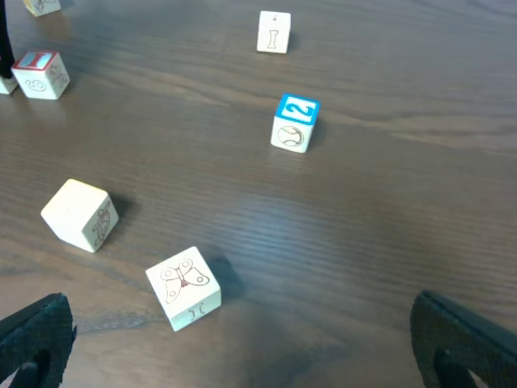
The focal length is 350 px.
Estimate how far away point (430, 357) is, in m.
0.084
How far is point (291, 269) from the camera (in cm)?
21.9
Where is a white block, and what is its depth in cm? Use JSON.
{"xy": [182, 280], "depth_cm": 18.4}
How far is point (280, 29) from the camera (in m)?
0.341
